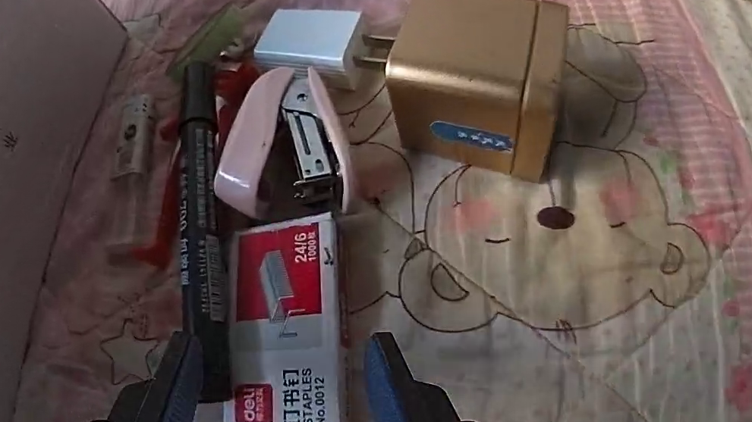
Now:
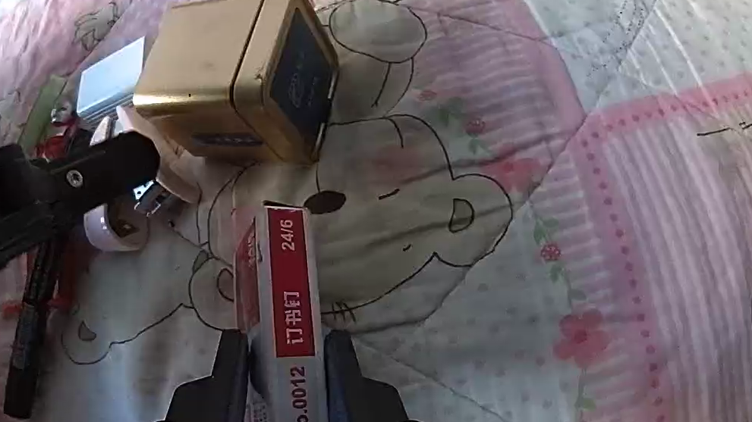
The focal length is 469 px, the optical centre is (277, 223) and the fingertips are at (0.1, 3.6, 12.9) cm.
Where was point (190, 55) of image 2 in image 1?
[463, 39]
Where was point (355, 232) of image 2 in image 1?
[584, 255]
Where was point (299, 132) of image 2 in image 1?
[554, 143]
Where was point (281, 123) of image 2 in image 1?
[545, 133]
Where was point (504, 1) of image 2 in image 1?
[706, 74]
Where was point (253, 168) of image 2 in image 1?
[482, 166]
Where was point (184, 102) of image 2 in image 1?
[460, 86]
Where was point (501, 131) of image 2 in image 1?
[705, 191]
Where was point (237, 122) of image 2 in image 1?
[508, 122]
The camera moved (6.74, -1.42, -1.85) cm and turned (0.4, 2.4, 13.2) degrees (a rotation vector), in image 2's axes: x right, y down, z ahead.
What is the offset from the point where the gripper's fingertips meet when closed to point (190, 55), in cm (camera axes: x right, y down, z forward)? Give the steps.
In image 1: (463, 39)
Lens distortion: too large to triangulate
Depth ≈ 14.3 cm
Right of the camera ≈ -2.8 cm
Down from the camera ≈ -5.4 cm
Offset = (right, down, depth) − fingertips = (-2.8, -5.4, 14.3) − (0.1, 3.6, 12.9) = (-2.9, -9.0, 1.4) cm
Would the fingertips close on that exact spot? no
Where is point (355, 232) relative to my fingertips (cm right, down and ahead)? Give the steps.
In image 1: (584, 255)
Lens distortion: too large to triangulate
Depth ≈ 14.8 cm
Right of the camera = (x − centre x) × depth / focal length = (355 − 277) × 14.8 / 469 = 2.5 cm
Down from the camera = (y − centre y) × depth / focal length = (232 − 223) × 14.8 / 469 = 0.3 cm
Offset = (right, down, depth) − fingertips = (2.5, 0.3, 14.8) − (0.1, 3.6, 12.9) = (2.4, -3.3, 1.9) cm
Would the fingertips close on that exact spot? no
